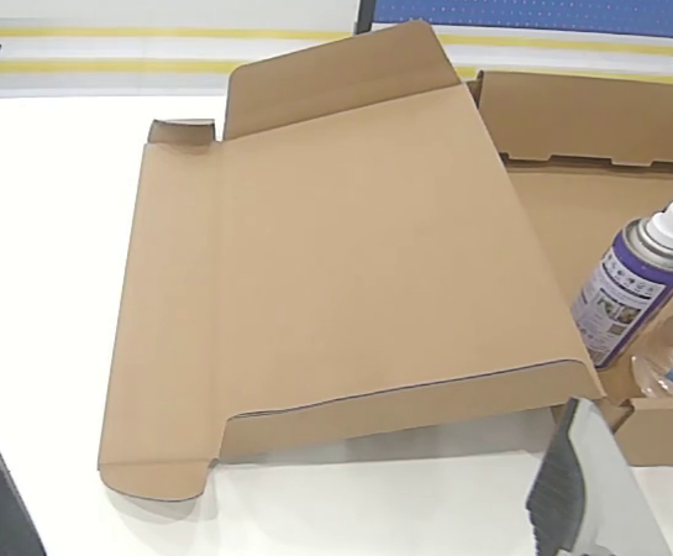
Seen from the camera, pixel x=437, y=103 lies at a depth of 499 millimetres.
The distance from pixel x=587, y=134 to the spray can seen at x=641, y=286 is 237 millimetres.
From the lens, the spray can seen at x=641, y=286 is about 352 millimetres away.
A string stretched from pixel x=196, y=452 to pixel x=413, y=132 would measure 295 millimetres.
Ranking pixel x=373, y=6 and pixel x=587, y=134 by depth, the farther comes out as pixel x=373, y=6.
